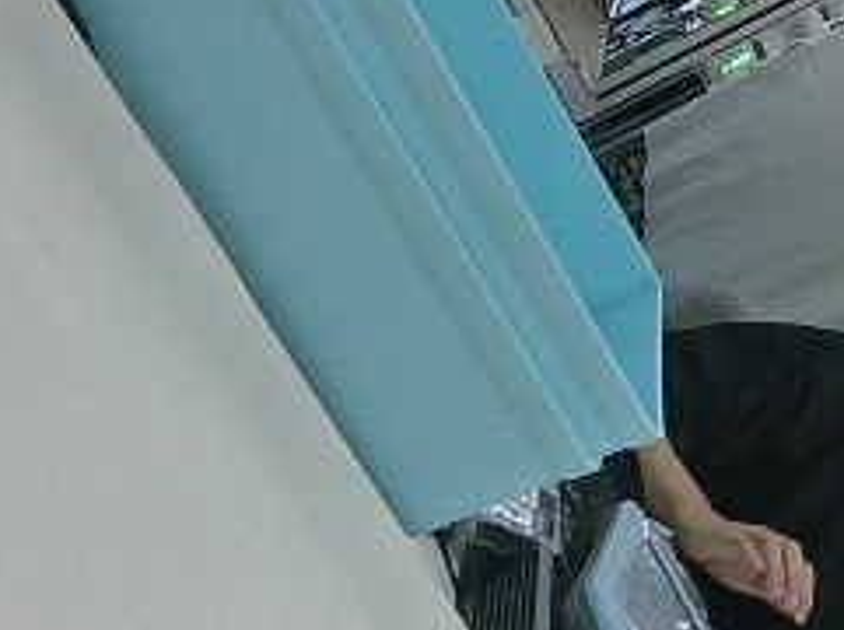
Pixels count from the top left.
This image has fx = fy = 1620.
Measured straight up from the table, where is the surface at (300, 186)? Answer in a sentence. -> It's 3.9 centimetres up.
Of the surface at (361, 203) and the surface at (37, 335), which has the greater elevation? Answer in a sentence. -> It's the surface at (361, 203).
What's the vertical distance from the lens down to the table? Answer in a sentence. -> It's 26.3 centimetres up.
